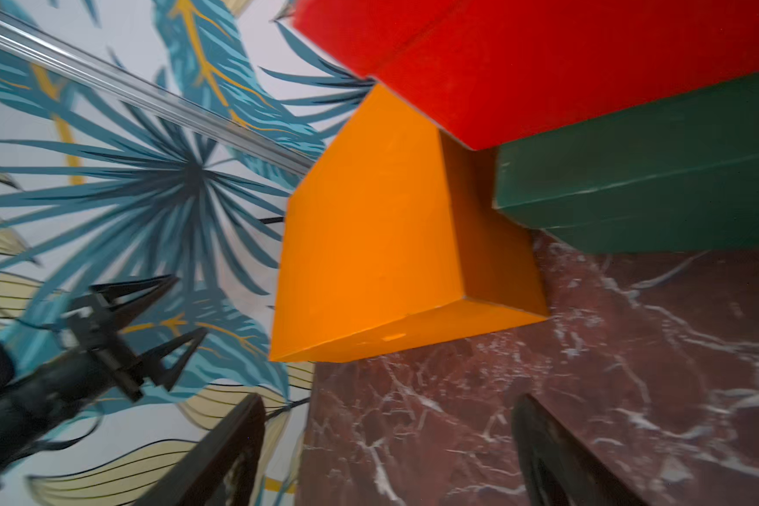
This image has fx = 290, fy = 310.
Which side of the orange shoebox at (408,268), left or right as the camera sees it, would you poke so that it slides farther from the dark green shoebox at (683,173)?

Right

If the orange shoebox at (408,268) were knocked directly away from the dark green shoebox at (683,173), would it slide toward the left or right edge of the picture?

Left

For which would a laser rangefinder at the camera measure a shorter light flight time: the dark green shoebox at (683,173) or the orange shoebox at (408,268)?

The dark green shoebox

